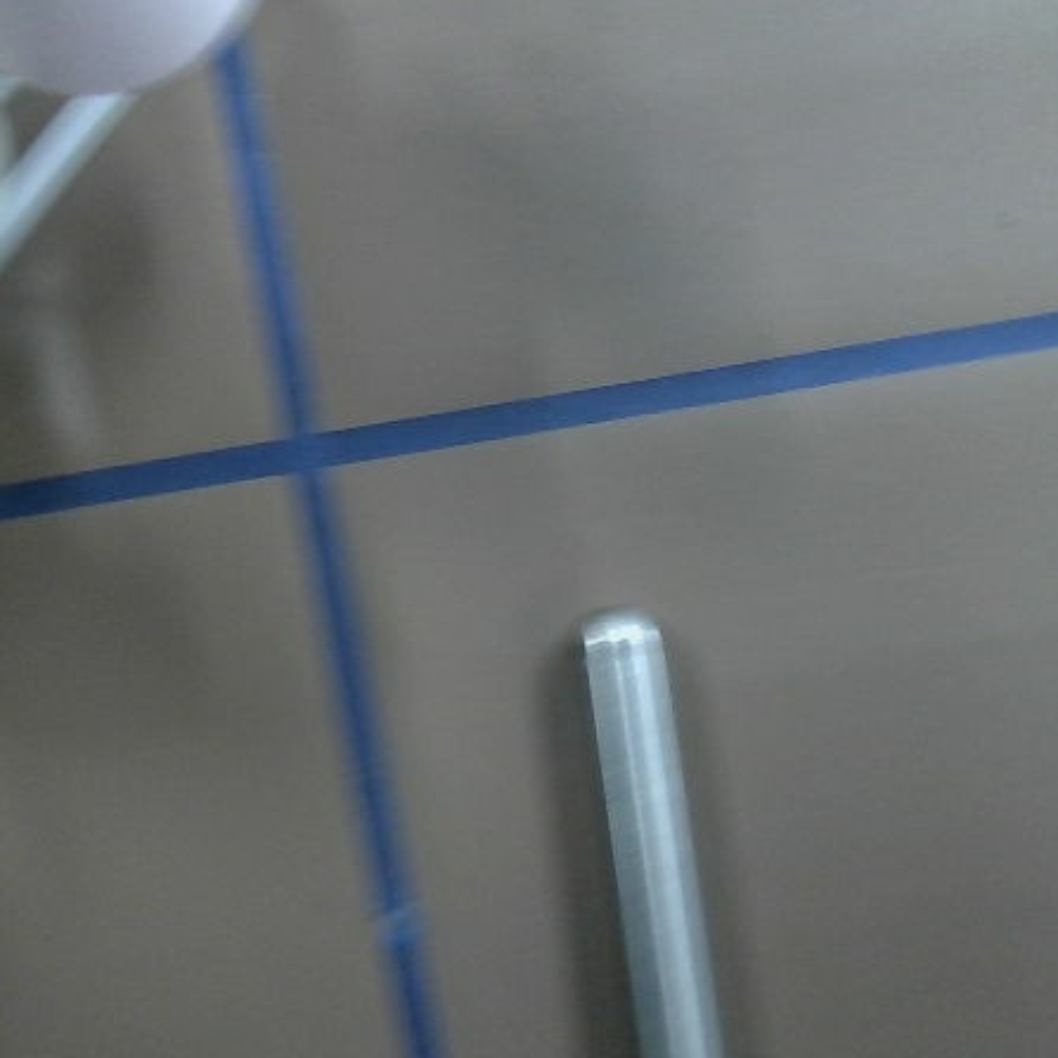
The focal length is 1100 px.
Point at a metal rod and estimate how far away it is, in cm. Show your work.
Position in the image: (623, 666)
Endpoints: (617, 870), (694, 859)
Apparent size = sqrt((694 - 617)^2 + (870 - 859)^2) = 78 px
Real size: about 2.2 cm
Depth = focal length * real size / apparent size = 1100 * 2.2 / 78 = 31.0 cm
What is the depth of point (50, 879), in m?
0.31
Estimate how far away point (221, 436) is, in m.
0.31
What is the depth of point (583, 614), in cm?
30.6
